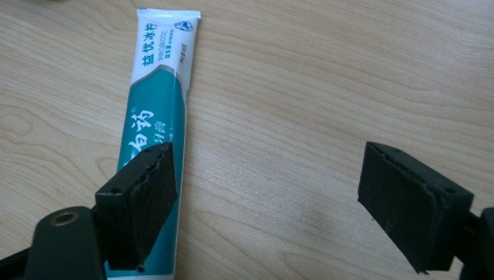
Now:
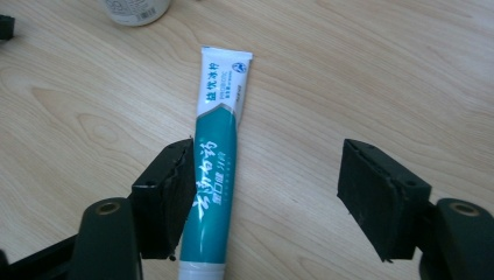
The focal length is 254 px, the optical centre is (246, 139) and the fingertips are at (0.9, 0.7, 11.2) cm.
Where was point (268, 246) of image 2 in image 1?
[237, 243]
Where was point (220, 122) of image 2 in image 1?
[159, 87]
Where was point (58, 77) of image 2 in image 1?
out of view
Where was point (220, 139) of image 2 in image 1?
[159, 106]
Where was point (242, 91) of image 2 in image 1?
[189, 52]
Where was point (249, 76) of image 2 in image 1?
[199, 37]
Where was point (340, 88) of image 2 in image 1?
[311, 38]
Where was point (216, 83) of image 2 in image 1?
[153, 44]
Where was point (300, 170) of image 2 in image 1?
[271, 140]
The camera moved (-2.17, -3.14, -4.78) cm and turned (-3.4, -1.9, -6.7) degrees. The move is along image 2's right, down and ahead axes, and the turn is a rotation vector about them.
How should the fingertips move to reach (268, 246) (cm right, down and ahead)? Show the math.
Match in image 1: (237, 243)
Lens distortion: small
With the camera's turn undone = (237, 243) rotated by (3.4, 1.9, 6.7) degrees = (235, 224)
Disparity in x = 235 - 268 = -33 px
Pixels from centre = 235 - 246 = -11 px
Depth = (focal length * move right - pixels from centre * move ahead) / disparity = (254 * (-2.17) - (-11) * (-4.78)) / (-33) = (-551.18 - 52.58) / (-33) = -603.76 / (-33) = 18.3 cm
Right of the camera = (x - centre x) * depth / focal length = (268 - 246) * 18.3 / 254 = 1.6 cm
Down from the camera = (y - centre y) * depth / focal length = (246 - 139) * 18.3 / 254 = 7.7 cm
From the fingertips = (right, down, depth) - fingertips = (1.6, 7.7, 18.3) - (0.9, 0.7, 11.2) = (0.7, 7.0, 7.1) cm
Between the fingers? no
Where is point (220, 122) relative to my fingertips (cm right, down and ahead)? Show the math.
Match in image 1: (159, 87)
Lens distortion: small
With the camera's turn undone = (159, 87) rotated by (3.4, 1.9, 6.7) degrees = (175, 62)
Disparity in y = 62 - 122 = -60 px
Pixels from centre = 62 - 139 = -77 px
Depth = (focal length * move down - pixels from centre * move ahead) / disparity = (254 * (-3.14) - (-77) * (-4.78)) / (-60) = (-797.56 - 368.06) / (-60) = -1165.62 / (-60) = 19.4 cm
Right of the camera = (x - centre x) * depth / focal length = (220 - 246) * 19.4 / 254 = -2.0 cm
Down from the camera = (y - centre y) * depth / focal length = (122 - 139) * 19.4 / 254 = -1.3 cm
From the fingertips = (right, down, depth) - fingertips = (-2.0, -1.3, 19.4) - (0.9, 0.7, 11.2) = (-2.9, -2.0, 8.2) cm
Between the fingers? no
